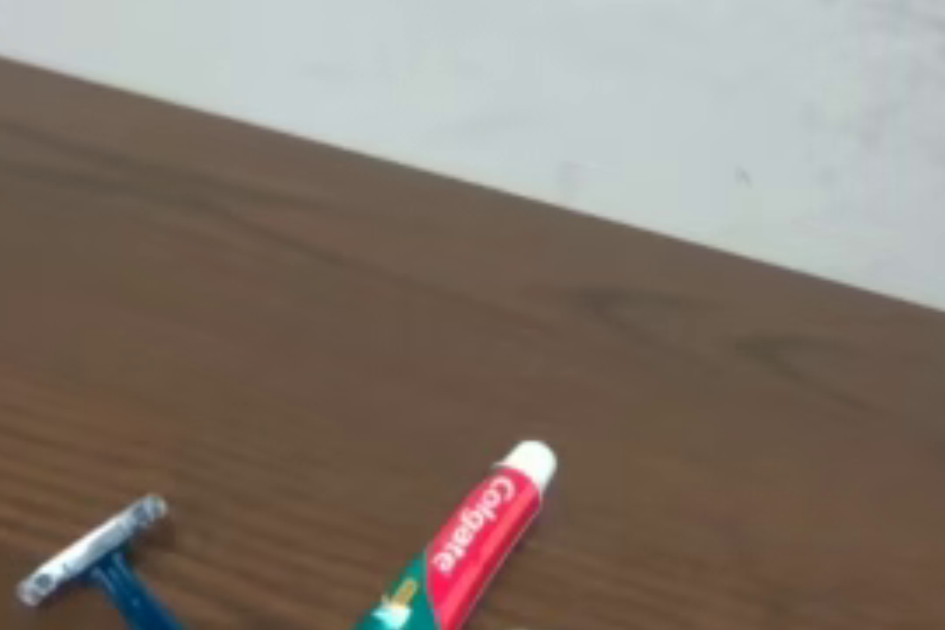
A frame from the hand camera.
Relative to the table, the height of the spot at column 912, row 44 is 5.1 inches.
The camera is 9.6 inches above the table.
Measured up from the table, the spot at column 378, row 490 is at 0.0 inches.
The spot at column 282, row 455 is 0.0 inches above the table.
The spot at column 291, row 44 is 1.9 inches above the table.
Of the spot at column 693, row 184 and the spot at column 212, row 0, the spot at column 212, row 0 is higher.
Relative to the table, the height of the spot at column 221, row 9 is 2.2 inches.
